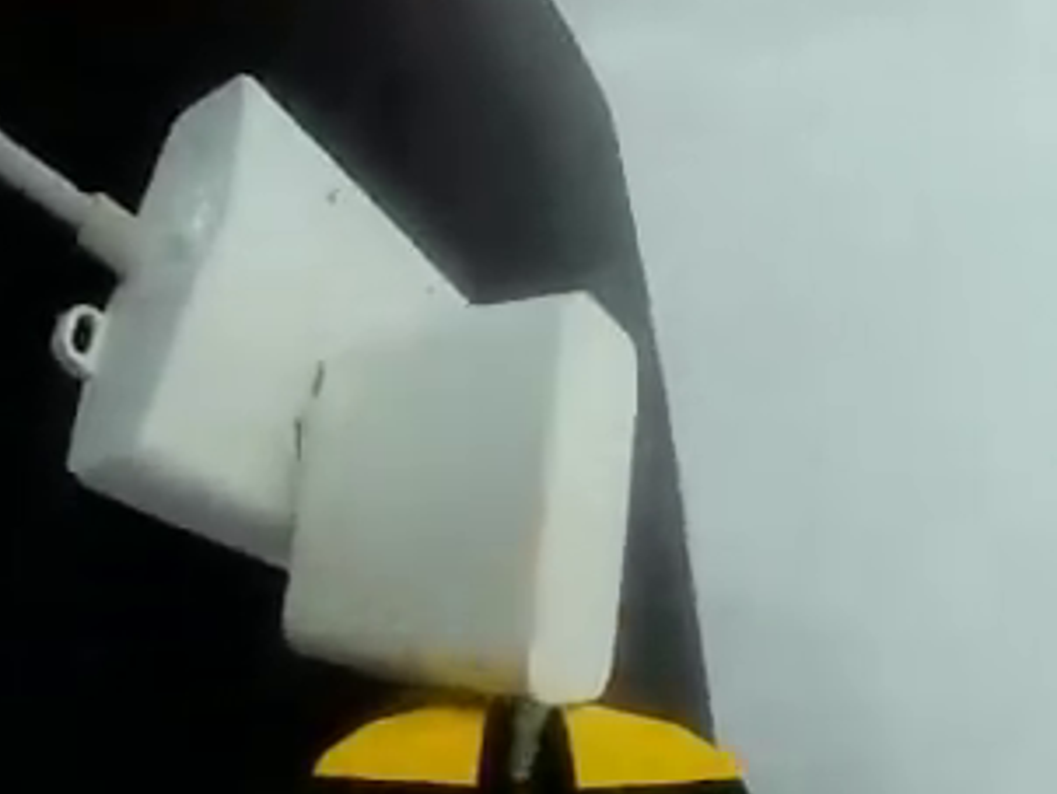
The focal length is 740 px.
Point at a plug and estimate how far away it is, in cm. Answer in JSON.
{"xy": [456, 501], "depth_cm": 11.3}
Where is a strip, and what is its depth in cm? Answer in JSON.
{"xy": [211, 344], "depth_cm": 12.6}
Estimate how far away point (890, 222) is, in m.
0.62
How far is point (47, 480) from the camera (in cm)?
11.4
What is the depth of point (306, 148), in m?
0.17
